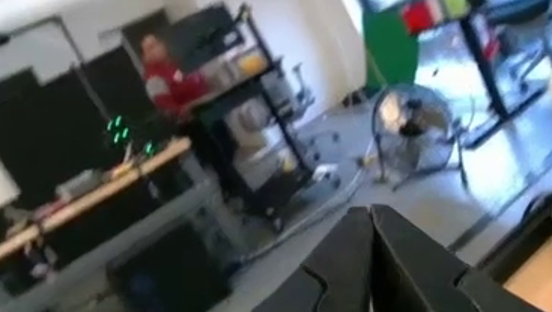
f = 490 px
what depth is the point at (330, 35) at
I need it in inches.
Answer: 181.3
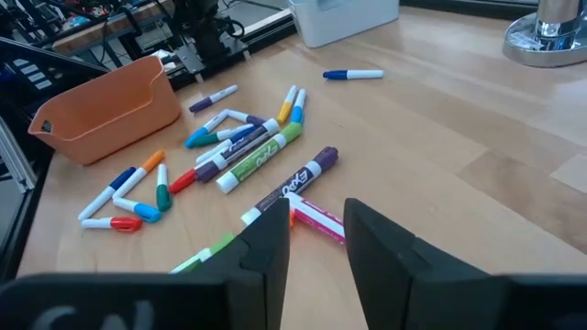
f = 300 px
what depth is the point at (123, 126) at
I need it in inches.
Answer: 17.7
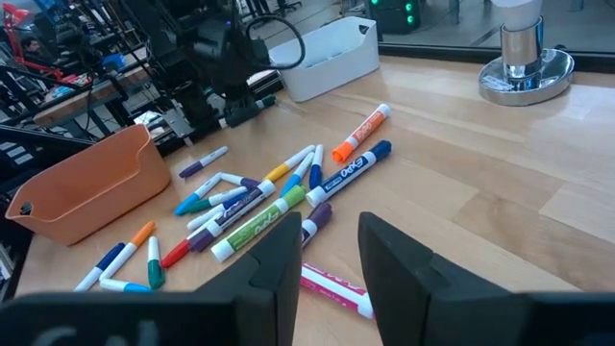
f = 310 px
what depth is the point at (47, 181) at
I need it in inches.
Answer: 19.9
